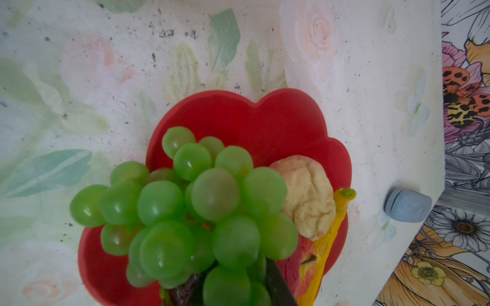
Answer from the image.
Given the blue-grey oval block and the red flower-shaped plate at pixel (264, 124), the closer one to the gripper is the red flower-shaped plate.
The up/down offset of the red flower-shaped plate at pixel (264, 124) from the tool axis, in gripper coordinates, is 1.8 inches up.
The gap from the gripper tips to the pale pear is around 3.3 inches.
